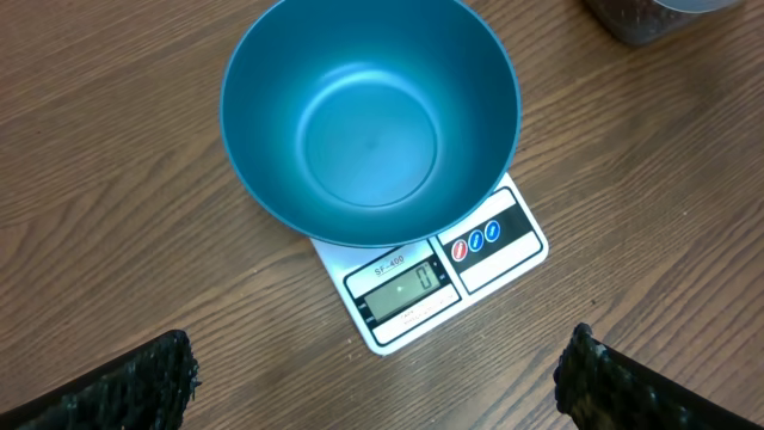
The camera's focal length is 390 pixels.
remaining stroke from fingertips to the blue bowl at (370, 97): 0.231 m.
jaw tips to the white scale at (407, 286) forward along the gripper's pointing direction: 0.156 m.
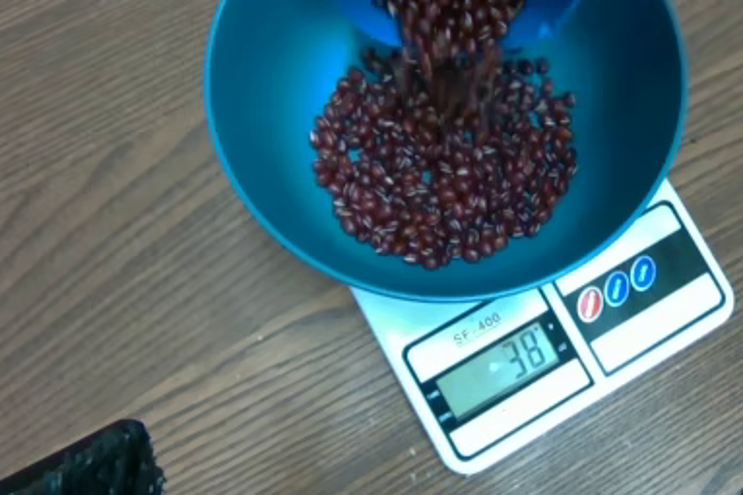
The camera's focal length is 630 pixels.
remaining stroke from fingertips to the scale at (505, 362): 0.153 m.
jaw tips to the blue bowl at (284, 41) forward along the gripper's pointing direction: 0.195 m.
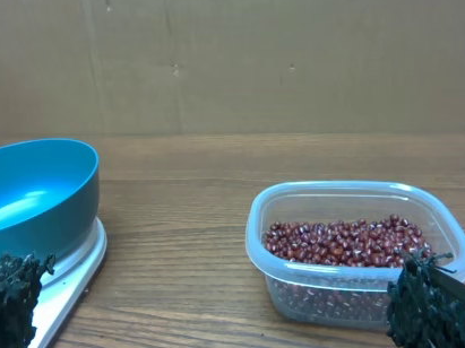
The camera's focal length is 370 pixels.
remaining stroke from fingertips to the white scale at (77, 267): 0.185 m.
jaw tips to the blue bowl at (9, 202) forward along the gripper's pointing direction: 0.261 m.
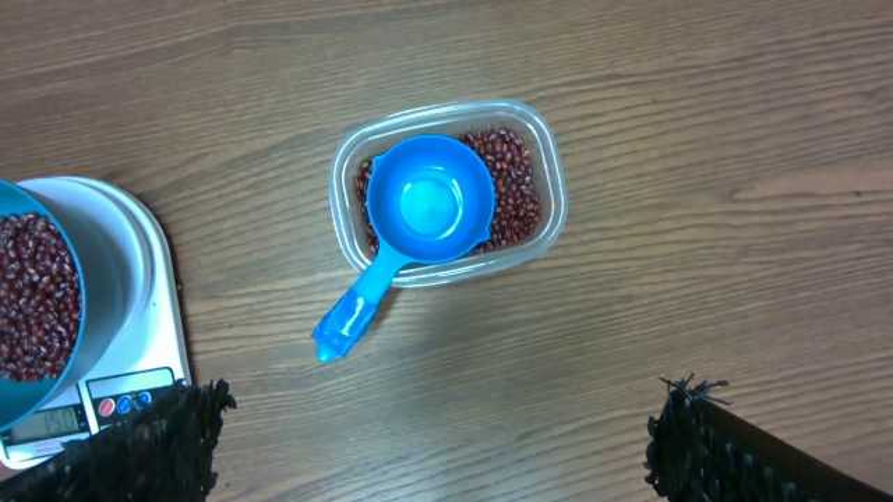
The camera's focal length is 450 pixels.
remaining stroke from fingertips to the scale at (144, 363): 0.210 m.
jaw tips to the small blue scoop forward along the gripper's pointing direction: 0.250 m.
